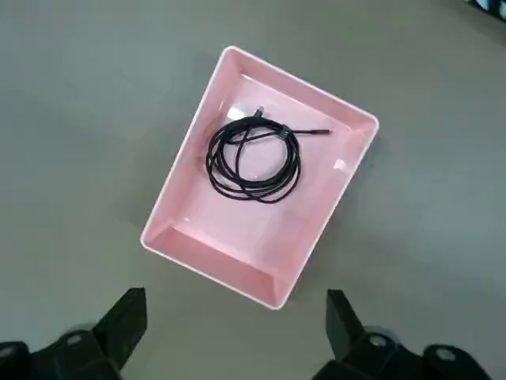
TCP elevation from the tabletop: 39.6 cm
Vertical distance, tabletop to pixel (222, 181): 0.0 cm
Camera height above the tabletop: 54.3 cm
